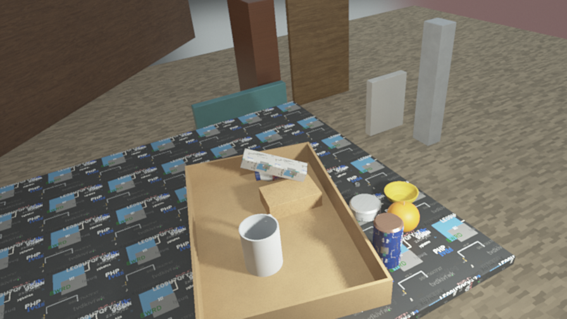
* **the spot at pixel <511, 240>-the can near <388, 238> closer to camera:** the can near <388, 238>
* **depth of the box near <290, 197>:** 1141 mm
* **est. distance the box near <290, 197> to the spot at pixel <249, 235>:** 191 mm
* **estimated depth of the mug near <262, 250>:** 926 mm
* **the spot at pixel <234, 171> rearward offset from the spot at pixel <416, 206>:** 180 mm
